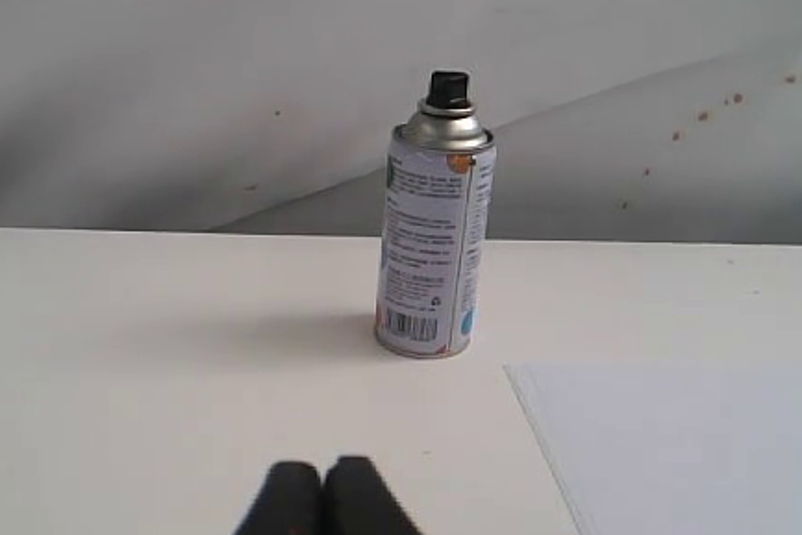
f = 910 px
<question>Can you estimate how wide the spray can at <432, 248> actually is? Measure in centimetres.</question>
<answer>5.8 centimetres</answer>
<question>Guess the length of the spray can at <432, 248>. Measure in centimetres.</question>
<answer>16.6 centimetres</answer>
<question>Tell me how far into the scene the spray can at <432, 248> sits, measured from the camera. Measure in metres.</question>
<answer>0.508 metres</answer>
